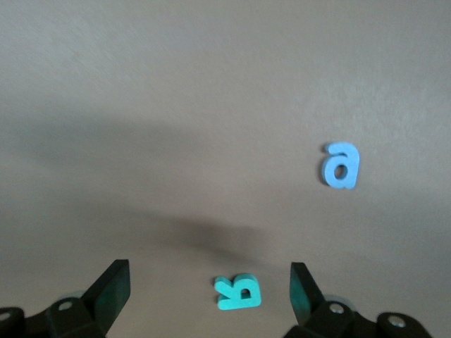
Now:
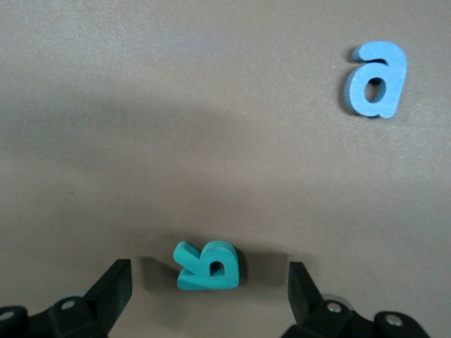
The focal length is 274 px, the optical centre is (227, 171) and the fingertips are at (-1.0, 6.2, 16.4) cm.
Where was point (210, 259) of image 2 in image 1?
[240, 287]
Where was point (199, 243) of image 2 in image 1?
[231, 277]
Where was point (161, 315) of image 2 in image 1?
[206, 329]
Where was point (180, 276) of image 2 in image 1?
[220, 300]
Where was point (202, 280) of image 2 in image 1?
[236, 302]
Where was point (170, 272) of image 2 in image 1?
[212, 298]
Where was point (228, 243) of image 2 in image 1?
[251, 275]
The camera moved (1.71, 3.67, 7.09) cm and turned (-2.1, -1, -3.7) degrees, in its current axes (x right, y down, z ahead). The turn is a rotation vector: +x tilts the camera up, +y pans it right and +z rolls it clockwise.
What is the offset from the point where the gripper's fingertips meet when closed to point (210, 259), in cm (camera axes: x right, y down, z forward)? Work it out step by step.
In image 1: (240, 287)
Lens distortion: small
With the camera's turn undone = (240, 287) rotated by (2.1, 1, 3.7) degrees = (237, 276)
Disparity in x = 237 − 210 = 27 px
Pixels from centre = 237 − 227 = 10 px
Depth = (focal length × move right − pixels from centre × move ahead) / disparity = (274 × 1.71 − 10 × 7.09) / 27 = (468.54 − 70.9) / 27 = 397.64 / 27 = 14.7 cm
Right of the camera = (x − centre x) × depth / focal length = (210 − 227) × 14.7 / 274 = -0.9 cm
Down from the camera = (y − centre y) × depth / focal length = (259 − 171) × 14.7 / 274 = 4.7 cm
From the fingertips = (right, down, depth) − fingertips = (-0.9, 4.7, 14.7) − (-1.0, 6.2, 16.4) = (0.1, -1.5, -1.7) cm
If I closed now, would that point be between the fingertips? maybe
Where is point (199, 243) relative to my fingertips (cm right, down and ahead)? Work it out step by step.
In image 1: (231, 277)
Lens distortion: small
With the camera's turn undone = (231, 277) rotated by (2.1, 1, 3.7) degrees = (229, 266)
Disparity in x = 229 − 199 = 30 px
Pixels from centre = 229 − 227 = 2 px
Depth = (focal length × move right − pixels from centre × move ahead) / disparity = (274 × 1.71 − 2 × 7.09) / 30 = (468.54 − 14.18) / 30 = 454.36 / 30 = 15.1 cm
Right of the camera = (x − centre x) × depth / focal length = (199 − 227) × 15.1 / 274 = -1.5 cm
Down from the camera = (y − centre y) × depth / focal length = (243 − 171) × 15.1 / 274 = 4.0 cm
From the fingertips = (right, down, depth) − fingertips = (-1.5, 4.0, 15.1) − (-1.0, 6.2, 16.4) = (-0.5, -2.2, -1.3) cm
If I closed now, would that point be between the fingertips? no
